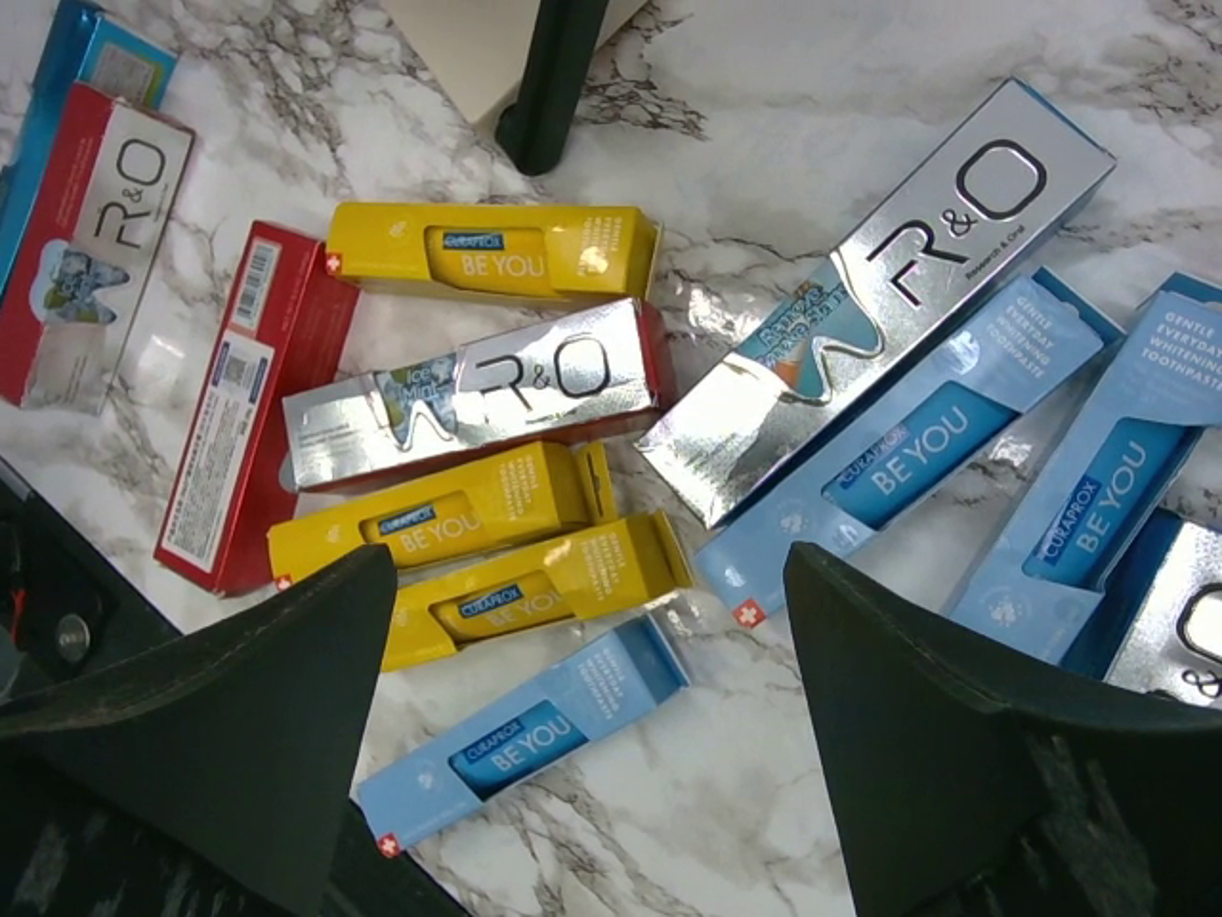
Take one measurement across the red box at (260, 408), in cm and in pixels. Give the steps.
Actual size ≈ 18.3 cm
Endpoints: (207, 587), (311, 240)
Size in pixels = √((311 − 207)² + (587 − 240)²) = 362 px
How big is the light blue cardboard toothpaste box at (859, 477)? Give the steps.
Actual size ≈ 16.5 cm
Endpoints: (718, 594), (1078, 298)
Size in pixels = √((1078 − 718)² + (594 − 298)²) = 466 px
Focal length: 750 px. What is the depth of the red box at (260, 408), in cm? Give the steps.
Depth = focal length × actual size ÷ size in pixels = 750 × 18.3 ÷ 362 = 37.9 cm
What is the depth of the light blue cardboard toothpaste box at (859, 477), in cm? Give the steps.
Depth = focal length × actual size ÷ size in pixels = 750 × 16.5 ÷ 466 = 26.6 cm
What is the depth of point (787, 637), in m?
0.315
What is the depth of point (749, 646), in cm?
32.1
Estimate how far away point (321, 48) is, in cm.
41.2
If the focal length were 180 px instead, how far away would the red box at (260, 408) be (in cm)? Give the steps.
Depth = focal length × actual size ÷ size in pixels = 180 × 18.3 ÷ 362 = 9.1 cm
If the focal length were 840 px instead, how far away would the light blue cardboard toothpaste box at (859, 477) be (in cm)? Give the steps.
Depth = focal length × actual size ÷ size in pixels = 840 × 16.5 ÷ 466 = 29.7 cm
